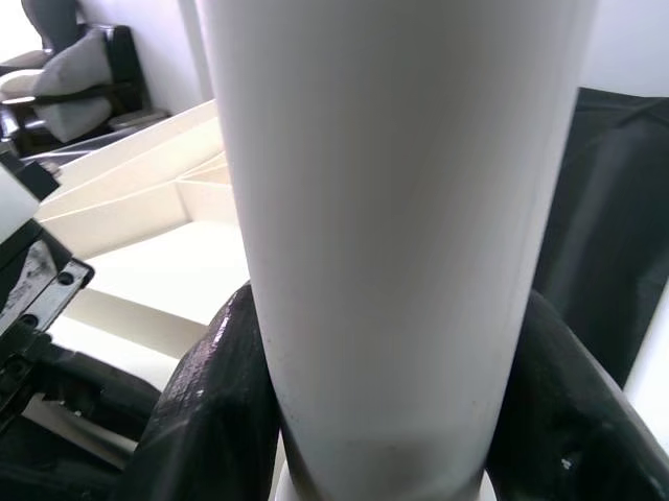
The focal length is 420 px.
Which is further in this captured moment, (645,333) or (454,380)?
(645,333)

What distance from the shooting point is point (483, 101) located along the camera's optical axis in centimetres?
4.4

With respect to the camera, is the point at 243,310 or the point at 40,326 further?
the point at 40,326

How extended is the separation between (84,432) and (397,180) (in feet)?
0.524

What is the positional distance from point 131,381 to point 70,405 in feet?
0.065

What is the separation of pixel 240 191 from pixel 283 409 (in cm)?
3.2

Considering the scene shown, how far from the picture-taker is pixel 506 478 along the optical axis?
0.063 metres

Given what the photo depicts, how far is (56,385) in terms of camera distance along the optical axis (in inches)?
5.62

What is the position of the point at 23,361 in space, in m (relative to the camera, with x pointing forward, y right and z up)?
(0.129, -0.094, -0.035)

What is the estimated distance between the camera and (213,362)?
0.060 meters

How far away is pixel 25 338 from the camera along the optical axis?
0.419 feet

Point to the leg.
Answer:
[397,209]

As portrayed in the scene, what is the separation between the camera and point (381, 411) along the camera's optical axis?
0.055 metres

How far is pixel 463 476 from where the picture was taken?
0.062 meters

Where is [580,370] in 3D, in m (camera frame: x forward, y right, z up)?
(0.058, 0.034, -0.017)

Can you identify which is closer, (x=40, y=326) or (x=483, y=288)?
(x=483, y=288)

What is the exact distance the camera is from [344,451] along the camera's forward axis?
0.059 meters
